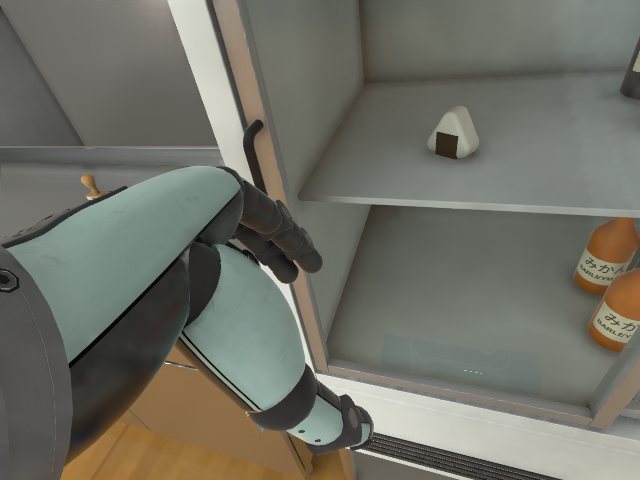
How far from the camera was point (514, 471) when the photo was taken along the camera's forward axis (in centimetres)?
63.6

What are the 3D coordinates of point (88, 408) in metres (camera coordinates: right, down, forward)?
(-0.037, 0.027, 0.057)

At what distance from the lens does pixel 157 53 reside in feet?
5.220

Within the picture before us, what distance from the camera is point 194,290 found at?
0.084 meters

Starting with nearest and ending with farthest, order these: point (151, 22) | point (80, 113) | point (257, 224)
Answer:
1. point (257, 224)
2. point (151, 22)
3. point (80, 113)

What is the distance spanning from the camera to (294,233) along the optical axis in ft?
0.613

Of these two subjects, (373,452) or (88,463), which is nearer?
(373,452)

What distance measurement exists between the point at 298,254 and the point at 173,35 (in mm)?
1688

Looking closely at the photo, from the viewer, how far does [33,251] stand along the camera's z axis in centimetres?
6.3

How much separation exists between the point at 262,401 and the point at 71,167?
1416 mm

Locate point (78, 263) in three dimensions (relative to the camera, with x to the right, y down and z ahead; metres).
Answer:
(-0.041, 0.004, 0.062)

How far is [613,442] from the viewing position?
0.498 metres

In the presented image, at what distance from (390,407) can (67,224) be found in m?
0.649

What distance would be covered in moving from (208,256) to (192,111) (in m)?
1.855

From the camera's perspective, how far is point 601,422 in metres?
0.485

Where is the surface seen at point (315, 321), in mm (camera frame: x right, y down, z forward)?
(-7, 119, 529)

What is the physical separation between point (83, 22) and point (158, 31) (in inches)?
15.05

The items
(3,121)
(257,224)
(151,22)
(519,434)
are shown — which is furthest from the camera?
(3,121)

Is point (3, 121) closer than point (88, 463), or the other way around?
point (88, 463)

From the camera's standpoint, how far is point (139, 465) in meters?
1.279

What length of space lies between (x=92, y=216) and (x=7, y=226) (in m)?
1.192

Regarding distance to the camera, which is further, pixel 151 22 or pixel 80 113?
pixel 80 113

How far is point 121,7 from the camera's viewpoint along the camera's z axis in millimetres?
1503
